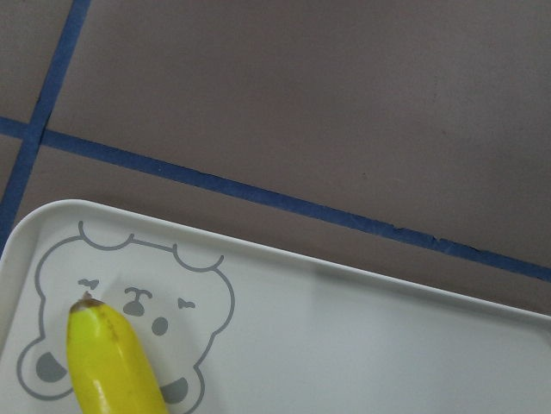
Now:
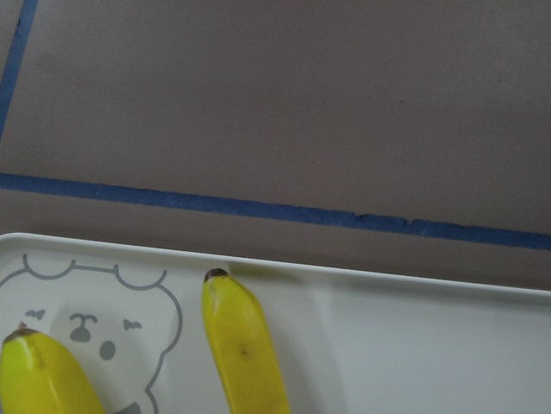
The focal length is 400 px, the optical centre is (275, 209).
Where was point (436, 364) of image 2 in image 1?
[443, 363]
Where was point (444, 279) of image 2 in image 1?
[458, 293]
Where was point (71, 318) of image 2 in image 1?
[125, 291]
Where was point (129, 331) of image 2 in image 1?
[183, 310]
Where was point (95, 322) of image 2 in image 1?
[150, 297]
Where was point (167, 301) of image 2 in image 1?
[221, 285]
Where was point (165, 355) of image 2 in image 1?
[215, 336]
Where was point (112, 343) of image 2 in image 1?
[165, 320]
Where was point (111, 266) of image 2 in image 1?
[170, 245]
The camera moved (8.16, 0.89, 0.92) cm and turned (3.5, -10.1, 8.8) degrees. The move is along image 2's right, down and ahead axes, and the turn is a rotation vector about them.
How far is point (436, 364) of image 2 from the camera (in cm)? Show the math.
Match in image 1: (443, 363)
Lens distortion: small
Without the rotation = (443, 363) rotated by (-3.5, 10.1, -8.8) degrees = (567, 372)
Parallax in x = 567 - 436 = 131 px
Pixels from centre = 567 - 275 = 292 px
Depth = (focal length * move right - pixels from centre * move ahead) / parallax = (400 * 8.16 - 292 * 0.92) / 131 = (3264 - 268.64) / 131 = 2995.36 / 131 = 22.9 cm
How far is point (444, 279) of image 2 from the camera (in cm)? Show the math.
Match in image 1: (458, 293)
Lens distortion: small
Without the rotation = (458, 293) rotated by (-3.5, 10.1, -8.8) degrees = (570, 291)
Parallax in x = 570 - 444 = 126 px
Pixels from centre = 570 - 275 = 295 px
Depth = (focal length * move right - pixels from centre * move ahead) / parallax = (400 * 8.16 - 295 * 0.92) / 126 = (3264 - 271.4) / 126 = 2992.6 / 126 = 23.8 cm
